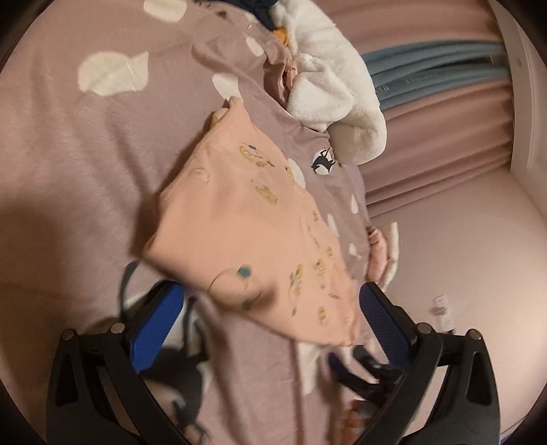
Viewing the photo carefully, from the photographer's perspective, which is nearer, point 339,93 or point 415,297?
point 339,93

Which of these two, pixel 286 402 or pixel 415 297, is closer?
pixel 286 402

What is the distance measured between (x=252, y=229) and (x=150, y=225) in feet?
0.203

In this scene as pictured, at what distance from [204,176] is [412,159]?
1.558m

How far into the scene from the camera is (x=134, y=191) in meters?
0.093

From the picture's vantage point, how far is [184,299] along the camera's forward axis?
0.102 metres

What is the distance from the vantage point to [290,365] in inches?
6.13

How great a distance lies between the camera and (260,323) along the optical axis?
5.63 inches

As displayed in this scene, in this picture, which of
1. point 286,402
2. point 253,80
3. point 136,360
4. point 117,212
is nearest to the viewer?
point 136,360

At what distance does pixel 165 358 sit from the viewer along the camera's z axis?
7.8 cm

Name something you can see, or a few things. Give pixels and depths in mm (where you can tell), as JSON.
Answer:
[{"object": "small peach garment", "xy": [246, 226], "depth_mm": 126}, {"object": "mauve spotted bedspread", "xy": [85, 171]}, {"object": "pink floor", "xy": [462, 240]}, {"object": "white fluffy garment", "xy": [328, 86], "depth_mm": 369}]

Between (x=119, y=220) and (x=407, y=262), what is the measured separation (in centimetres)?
154.8

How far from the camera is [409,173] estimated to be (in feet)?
4.243

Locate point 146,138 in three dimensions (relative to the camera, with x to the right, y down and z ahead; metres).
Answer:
(-0.078, -0.052, 0.103)

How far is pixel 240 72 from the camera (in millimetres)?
245

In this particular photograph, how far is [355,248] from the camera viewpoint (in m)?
0.633

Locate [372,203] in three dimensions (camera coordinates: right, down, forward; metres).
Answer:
(0.800, -0.157, 1.551)

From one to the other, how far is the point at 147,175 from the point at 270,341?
0.484ft
